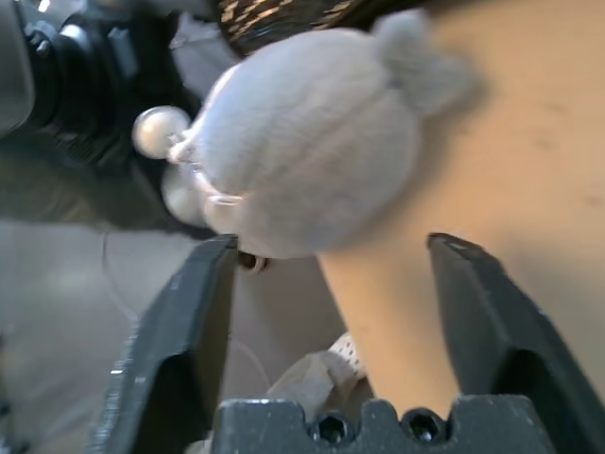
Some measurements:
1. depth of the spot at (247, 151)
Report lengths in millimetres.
139 millimetres
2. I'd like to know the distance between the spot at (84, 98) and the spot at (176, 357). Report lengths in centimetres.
29.3 centimetres
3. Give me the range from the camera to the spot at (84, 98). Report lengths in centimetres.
30.6 centimetres
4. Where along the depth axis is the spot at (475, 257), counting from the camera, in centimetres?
10.6 centimetres
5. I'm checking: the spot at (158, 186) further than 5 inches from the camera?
Yes
